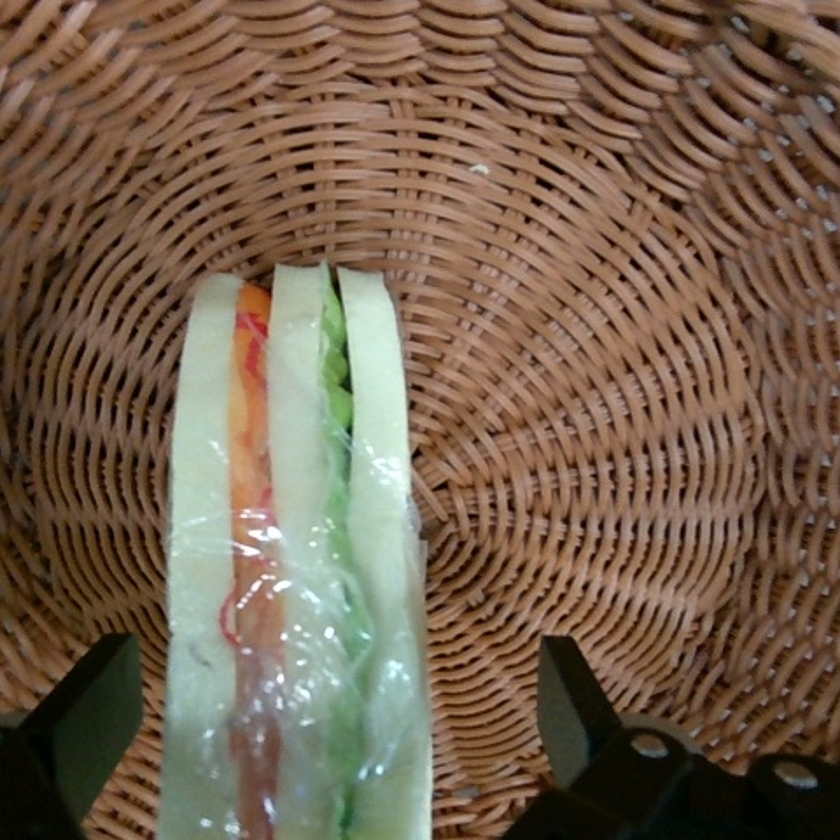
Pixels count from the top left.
- Break down the path from the hand to the basket seen at <618, 350> into its three gripper-frame parts. In centimetres, please.
- right 7.1 cm, then up 7.0 cm, then forward 2.5 cm
- how far is the sandwich seen at <294, 560> off the gripper line vertically in the hand cam
In centimetres, please.
- up 3.2 cm
